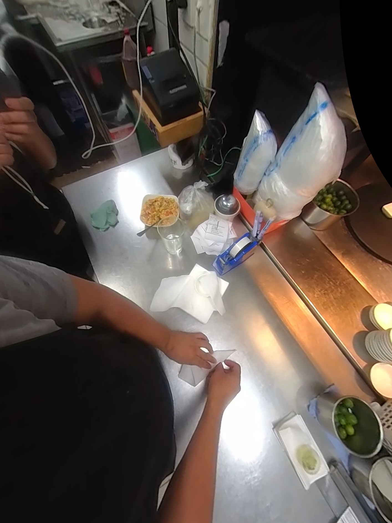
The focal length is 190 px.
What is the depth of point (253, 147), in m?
0.59
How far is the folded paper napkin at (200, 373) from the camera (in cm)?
58.6
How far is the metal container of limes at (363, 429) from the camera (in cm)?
51.7
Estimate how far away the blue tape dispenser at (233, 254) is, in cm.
69.2
